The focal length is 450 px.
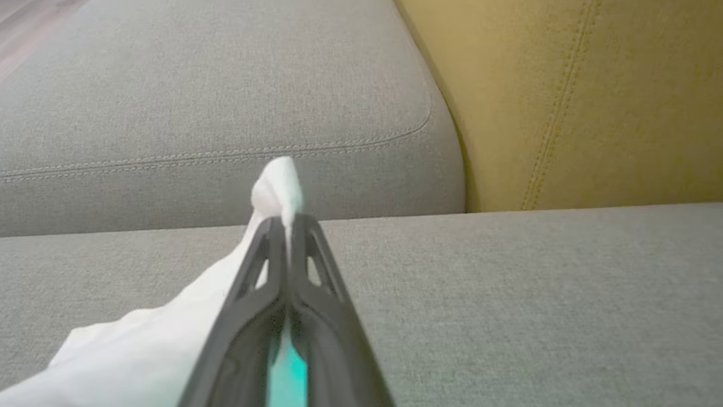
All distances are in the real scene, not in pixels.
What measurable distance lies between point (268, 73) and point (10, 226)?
0.295 meters

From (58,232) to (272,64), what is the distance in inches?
10.68

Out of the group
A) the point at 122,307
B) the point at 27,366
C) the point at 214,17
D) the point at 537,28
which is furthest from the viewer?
the point at 214,17

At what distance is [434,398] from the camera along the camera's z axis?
0.594 feet

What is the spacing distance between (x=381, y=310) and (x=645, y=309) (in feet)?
0.386

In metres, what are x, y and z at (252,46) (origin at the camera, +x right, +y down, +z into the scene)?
(-0.121, -0.176, 0.487)

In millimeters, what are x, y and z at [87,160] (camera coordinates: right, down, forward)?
(-254, -40, 383)

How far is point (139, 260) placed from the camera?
0.823ft

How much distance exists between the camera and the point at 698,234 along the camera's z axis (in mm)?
279

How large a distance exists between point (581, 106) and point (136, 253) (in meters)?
0.318

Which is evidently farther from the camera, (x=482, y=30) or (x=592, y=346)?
(x=482, y=30)

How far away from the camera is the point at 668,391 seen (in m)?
0.189

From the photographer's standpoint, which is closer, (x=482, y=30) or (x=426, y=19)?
(x=482, y=30)

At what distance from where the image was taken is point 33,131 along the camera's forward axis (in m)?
0.394

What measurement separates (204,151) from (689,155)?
0.369 meters

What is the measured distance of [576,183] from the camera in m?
0.378

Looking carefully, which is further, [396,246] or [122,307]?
[396,246]

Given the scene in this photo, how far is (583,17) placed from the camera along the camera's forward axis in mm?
309

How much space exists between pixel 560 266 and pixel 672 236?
7.8cm

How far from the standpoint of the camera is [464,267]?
0.245m

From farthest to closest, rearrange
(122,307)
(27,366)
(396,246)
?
(396,246)
(122,307)
(27,366)

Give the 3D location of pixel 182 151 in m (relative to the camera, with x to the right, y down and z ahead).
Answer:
(-0.163, -0.047, 0.390)

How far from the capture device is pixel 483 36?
41.7 cm
